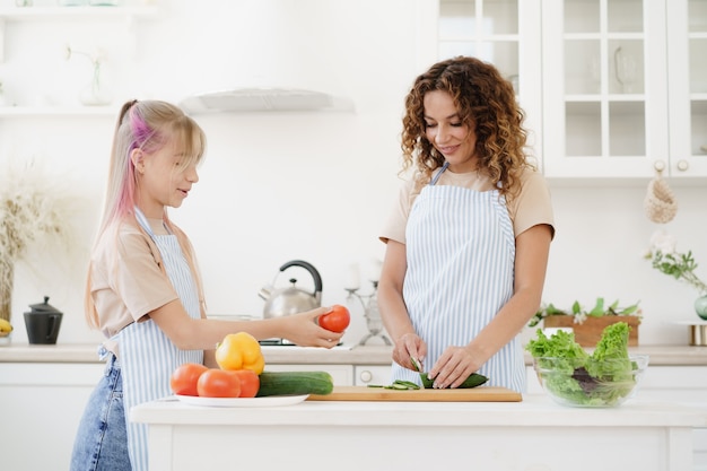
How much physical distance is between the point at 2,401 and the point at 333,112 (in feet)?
4.98

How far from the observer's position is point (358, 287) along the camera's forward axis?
10.4 feet

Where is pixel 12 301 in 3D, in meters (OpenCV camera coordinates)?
(-1.28, 0.25, 3.35)

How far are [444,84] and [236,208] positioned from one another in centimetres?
152

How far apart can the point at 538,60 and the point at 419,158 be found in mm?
1064

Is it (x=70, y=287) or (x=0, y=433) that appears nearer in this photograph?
(x=0, y=433)

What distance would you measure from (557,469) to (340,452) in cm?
32

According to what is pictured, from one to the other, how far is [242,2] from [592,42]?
4.27 ft

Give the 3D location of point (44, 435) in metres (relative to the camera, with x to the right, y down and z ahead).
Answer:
(-0.96, 0.62, 2.77)

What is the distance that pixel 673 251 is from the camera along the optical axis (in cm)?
315

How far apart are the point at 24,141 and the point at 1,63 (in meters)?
0.33

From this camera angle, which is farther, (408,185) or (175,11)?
(175,11)

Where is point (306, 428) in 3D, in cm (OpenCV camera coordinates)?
(-7, 29, 132)

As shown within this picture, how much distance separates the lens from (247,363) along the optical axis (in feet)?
4.71

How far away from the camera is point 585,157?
9.76ft

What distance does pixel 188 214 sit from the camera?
3340 mm

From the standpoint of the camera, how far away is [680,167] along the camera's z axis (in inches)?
116

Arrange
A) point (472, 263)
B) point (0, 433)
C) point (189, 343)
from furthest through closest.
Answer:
point (0, 433), point (472, 263), point (189, 343)

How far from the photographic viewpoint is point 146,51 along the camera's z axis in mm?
3406

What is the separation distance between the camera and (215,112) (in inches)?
132

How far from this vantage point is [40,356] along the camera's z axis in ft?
9.05

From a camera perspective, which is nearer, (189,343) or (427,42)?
(189,343)

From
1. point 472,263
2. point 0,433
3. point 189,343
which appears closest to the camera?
point 189,343
